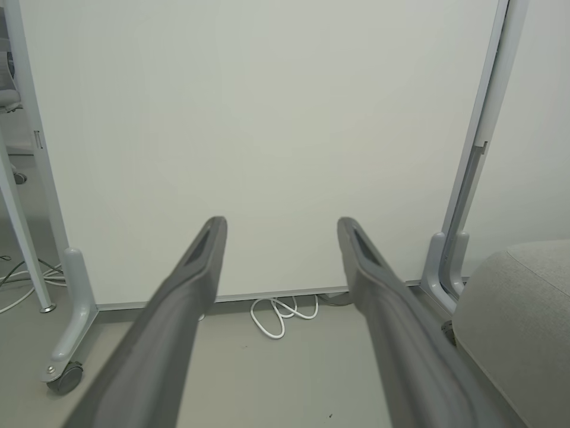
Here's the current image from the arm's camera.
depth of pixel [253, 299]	84cm.
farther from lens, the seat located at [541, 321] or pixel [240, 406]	Pixel [240, 406].
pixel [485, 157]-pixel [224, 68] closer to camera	Pixel [224, 68].
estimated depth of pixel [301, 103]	64cm.
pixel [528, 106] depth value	72cm.
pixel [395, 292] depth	7cm.
